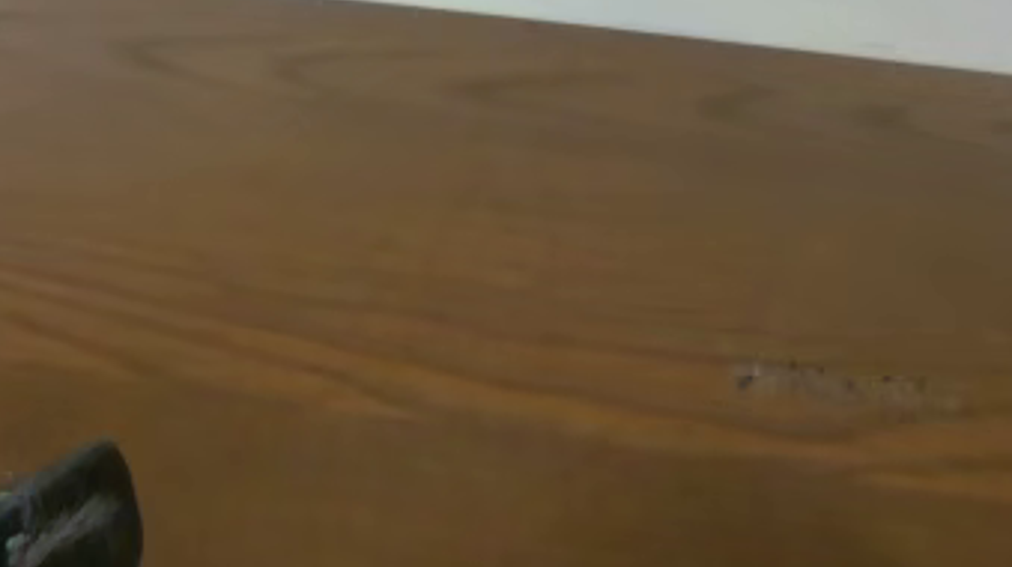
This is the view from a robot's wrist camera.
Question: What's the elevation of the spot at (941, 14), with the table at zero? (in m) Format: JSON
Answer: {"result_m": 0.030}

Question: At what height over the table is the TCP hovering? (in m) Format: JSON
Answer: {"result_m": 0.163}

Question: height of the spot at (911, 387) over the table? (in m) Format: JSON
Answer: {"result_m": 0.000}

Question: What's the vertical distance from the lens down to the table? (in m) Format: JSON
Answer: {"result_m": 0.244}

